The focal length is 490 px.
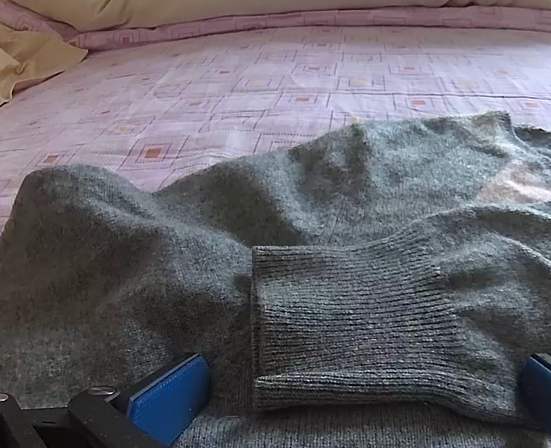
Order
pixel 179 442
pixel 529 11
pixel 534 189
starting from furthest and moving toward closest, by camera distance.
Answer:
pixel 529 11 > pixel 534 189 > pixel 179 442

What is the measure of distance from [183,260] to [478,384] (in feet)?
0.342

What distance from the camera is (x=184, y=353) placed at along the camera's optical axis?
14.5 cm

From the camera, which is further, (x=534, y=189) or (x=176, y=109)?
(x=176, y=109)

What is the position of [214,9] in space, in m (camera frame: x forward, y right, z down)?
(0.563, -0.084, -0.264)

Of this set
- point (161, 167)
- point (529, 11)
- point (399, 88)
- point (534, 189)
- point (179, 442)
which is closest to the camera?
point (179, 442)

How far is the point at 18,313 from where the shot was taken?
0.168 m

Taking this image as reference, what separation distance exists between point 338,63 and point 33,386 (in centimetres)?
35.8

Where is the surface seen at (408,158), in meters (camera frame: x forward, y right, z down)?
(0.232, 0.064, -0.033)

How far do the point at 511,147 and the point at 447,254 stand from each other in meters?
0.110

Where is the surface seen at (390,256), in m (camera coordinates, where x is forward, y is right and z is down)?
(0.170, 0.041, 0.012)

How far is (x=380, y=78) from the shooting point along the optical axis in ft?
1.211

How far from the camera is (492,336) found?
5.24 inches

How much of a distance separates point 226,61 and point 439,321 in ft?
1.238

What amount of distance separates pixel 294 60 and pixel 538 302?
13.62 inches

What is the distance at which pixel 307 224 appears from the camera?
0.192 metres

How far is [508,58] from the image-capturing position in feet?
1.323

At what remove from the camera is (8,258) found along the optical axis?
0.194 m

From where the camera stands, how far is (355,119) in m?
0.298

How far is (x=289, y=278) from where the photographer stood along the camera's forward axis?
6.44 inches

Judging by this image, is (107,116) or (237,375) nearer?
(237,375)

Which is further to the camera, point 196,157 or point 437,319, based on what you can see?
point 196,157

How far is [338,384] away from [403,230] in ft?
0.247
